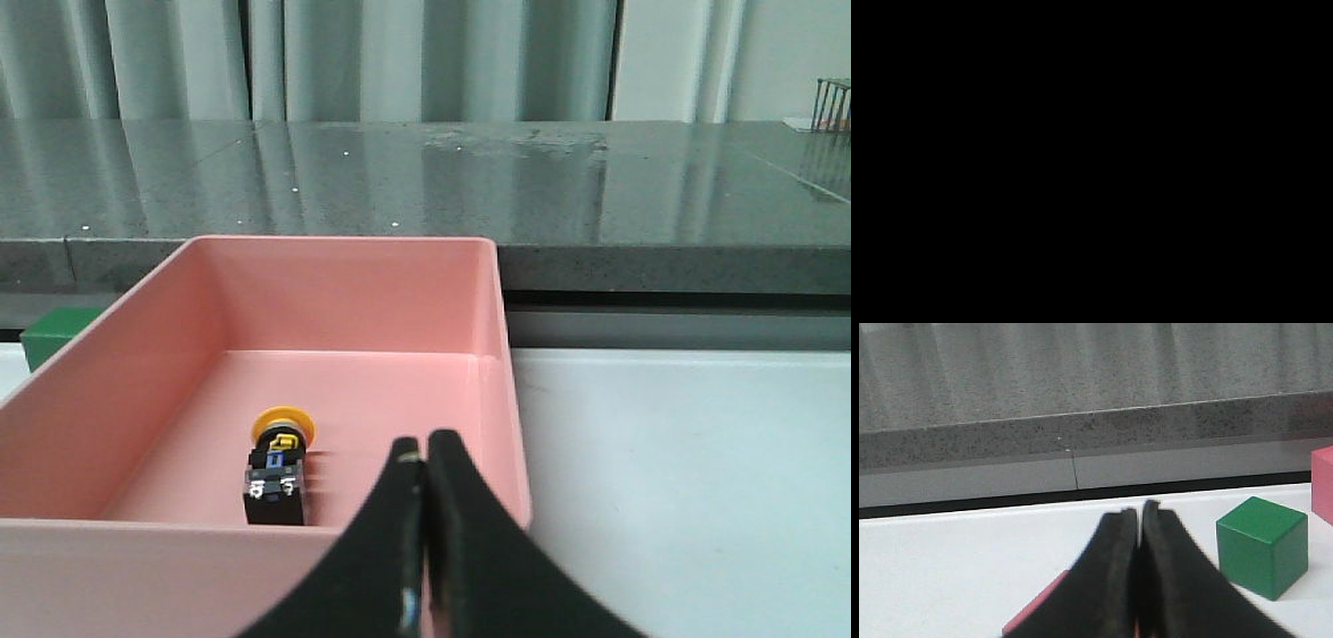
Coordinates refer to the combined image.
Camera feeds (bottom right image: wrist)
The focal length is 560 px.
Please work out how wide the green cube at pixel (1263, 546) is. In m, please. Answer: 0.064 meters
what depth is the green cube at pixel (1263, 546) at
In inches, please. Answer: 15.1 inches
